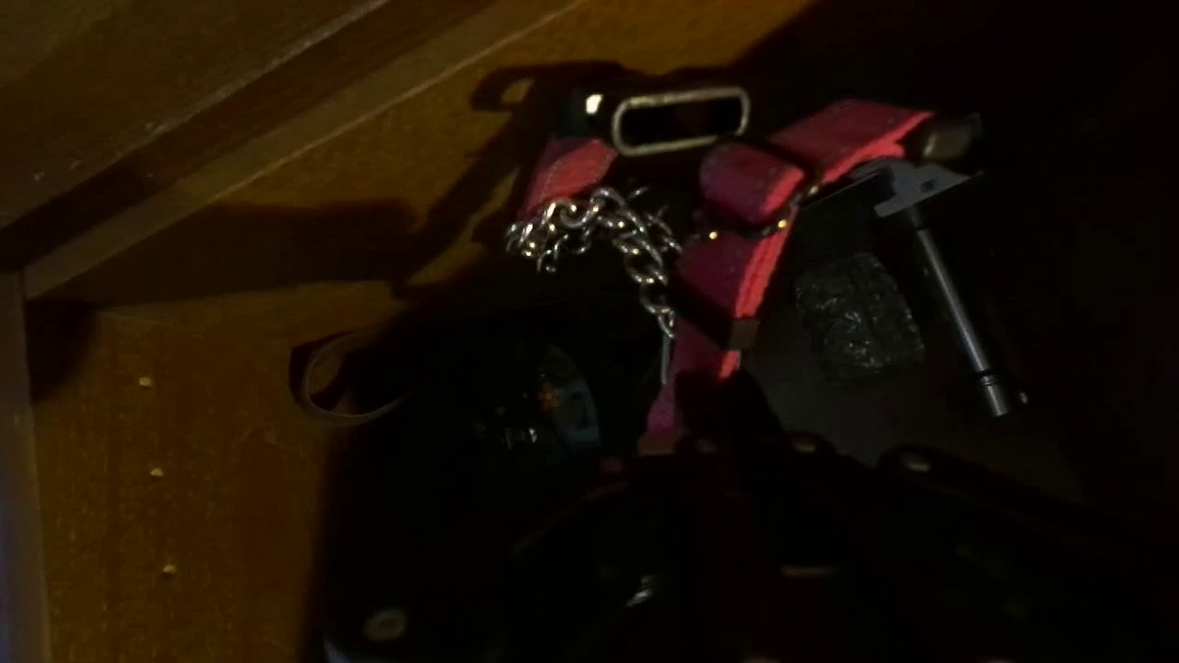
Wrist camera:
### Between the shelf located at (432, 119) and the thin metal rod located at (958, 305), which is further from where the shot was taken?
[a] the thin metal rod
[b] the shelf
a

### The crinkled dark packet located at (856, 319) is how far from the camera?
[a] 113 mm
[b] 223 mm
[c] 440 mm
c

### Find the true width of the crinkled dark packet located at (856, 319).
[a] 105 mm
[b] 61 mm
b

